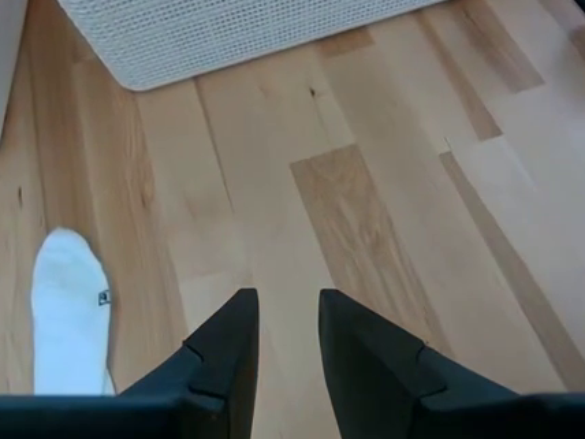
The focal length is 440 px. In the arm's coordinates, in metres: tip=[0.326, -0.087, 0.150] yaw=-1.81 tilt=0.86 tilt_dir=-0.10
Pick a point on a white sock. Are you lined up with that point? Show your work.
White sock: at (71, 289)
Spot straight below the gripper: (310, 398)
Error right in the image ≈ -0.137 m
Error up in the image ≈ 0.063 m
Image right, in the arm's axes = (cos(yaw), sin(yaw)) = (cos(-1.81), sin(-1.81)) = (-0.237, -0.972)
Image up, in the arm's axes = (-sin(yaw), cos(yaw)) = (0.972, -0.237)
Move = error right · image right + error up · image up = -0.137 · (-0.237, -0.972) + 0.063 · (0.972, -0.237) = (0.094, 0.118) m
Goal = tip + move = (0.326, -0.087) + (0.094, 0.118) = (0.420, 0.031) m
Distance to move = √(0.094² + 0.118²) = 0.151 m
Lined up (within 0.02 m)? 0.151 ≥ 0.02, so no
